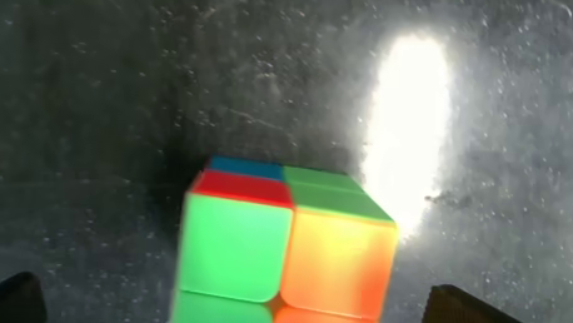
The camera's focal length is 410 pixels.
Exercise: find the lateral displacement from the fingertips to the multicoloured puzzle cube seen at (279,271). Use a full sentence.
Relative to the jaws, the side-to-side position of the multicoloured puzzle cube seen at (279,271) is 0.9 centimeters right.
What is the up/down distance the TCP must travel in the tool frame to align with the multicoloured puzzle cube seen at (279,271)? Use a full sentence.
Looking through the wrist camera, the vertical separation between the gripper's forward line and the multicoloured puzzle cube seen at (279,271) is 0.3 centimeters up.
